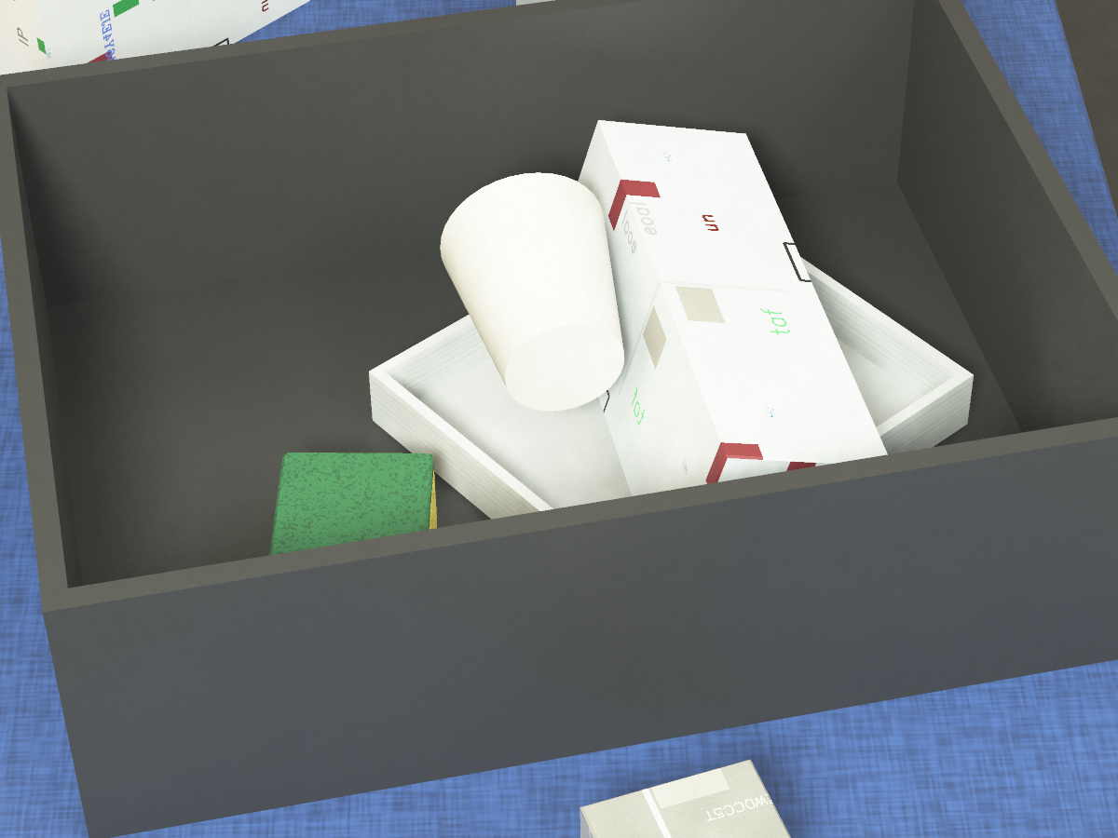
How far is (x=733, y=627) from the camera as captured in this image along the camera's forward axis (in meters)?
0.970

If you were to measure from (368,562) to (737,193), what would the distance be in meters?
0.281

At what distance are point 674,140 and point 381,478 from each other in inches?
7.77

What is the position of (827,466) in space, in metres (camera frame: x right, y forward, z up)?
(0.092, 0.936, -0.016)

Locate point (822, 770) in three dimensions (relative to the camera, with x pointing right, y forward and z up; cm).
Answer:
(9.5, 99.3, -12.8)

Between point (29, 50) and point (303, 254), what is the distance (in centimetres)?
17.0

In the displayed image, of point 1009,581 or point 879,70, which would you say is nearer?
point 1009,581

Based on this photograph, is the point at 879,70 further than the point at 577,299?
Yes

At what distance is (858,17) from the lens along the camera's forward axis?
1.168 metres

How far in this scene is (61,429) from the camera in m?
1.102

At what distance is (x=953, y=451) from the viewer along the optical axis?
941mm

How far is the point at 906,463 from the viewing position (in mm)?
937

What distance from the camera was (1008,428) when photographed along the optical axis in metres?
1.118

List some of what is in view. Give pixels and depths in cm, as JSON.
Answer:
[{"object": "box", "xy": [714, 317], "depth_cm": 104.2}]

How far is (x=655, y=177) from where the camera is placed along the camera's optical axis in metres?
1.104

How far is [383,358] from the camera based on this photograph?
1.153m

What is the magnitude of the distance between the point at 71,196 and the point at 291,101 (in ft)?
0.330

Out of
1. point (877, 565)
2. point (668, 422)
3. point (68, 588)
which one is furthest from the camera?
point (668, 422)
